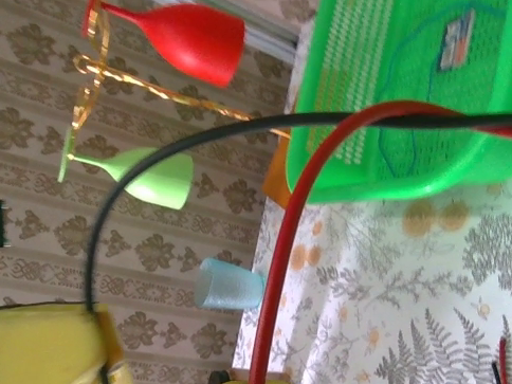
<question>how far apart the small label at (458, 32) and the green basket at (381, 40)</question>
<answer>107 mm.</answer>
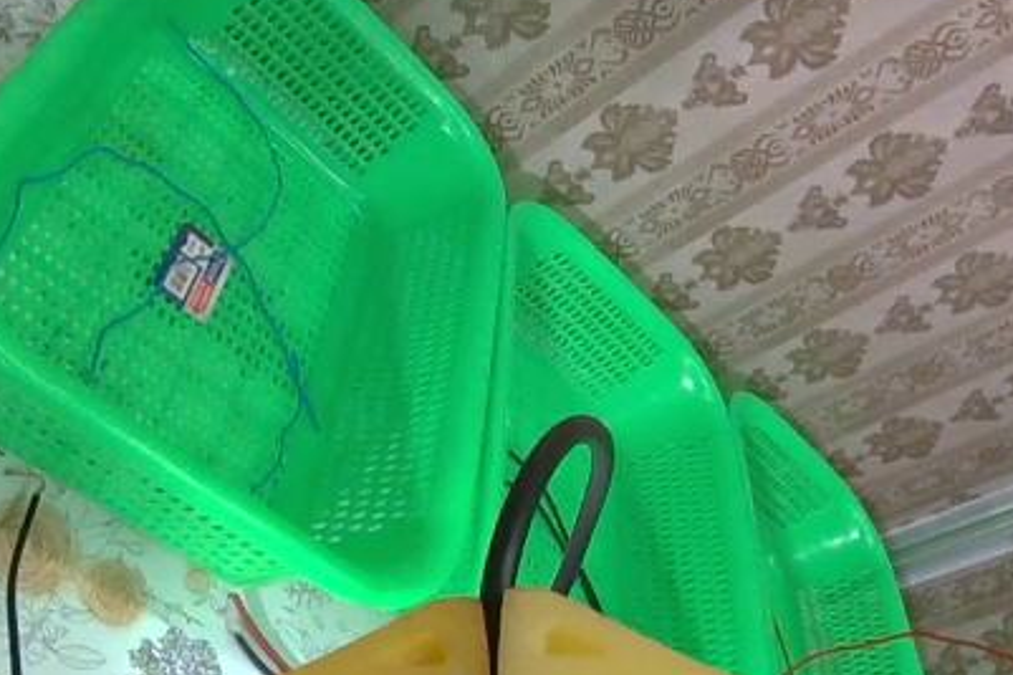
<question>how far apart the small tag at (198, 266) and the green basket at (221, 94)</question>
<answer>144 mm.</answer>
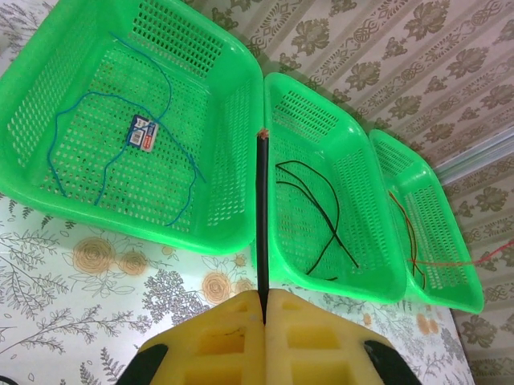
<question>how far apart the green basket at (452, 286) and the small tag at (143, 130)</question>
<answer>669 mm.</answer>
